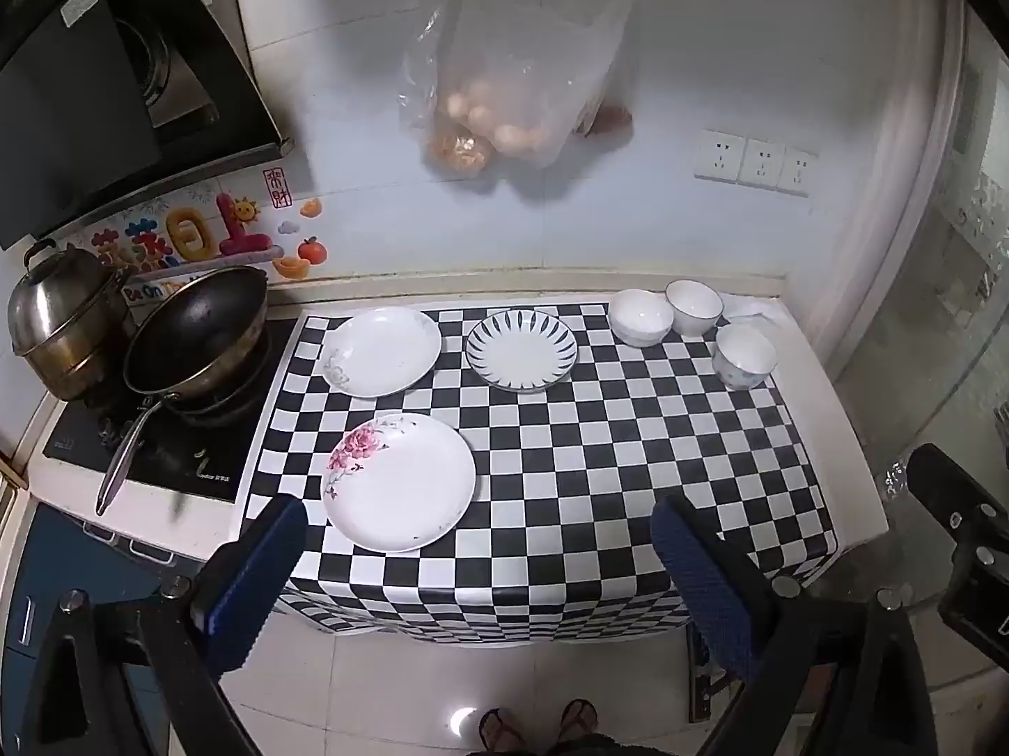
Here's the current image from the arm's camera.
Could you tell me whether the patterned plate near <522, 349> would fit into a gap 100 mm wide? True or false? false
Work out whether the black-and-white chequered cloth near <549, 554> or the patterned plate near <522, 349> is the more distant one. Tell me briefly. The patterned plate sits farther back.
